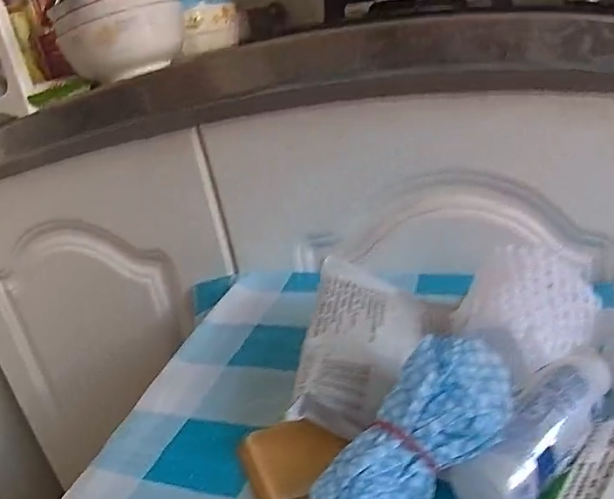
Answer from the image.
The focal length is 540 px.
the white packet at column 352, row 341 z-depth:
28.2 cm
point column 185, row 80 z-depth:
41.5 cm
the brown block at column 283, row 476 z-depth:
23.9 cm
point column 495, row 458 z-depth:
19.5 cm
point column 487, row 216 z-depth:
42.2 cm
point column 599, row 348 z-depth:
24.9 cm
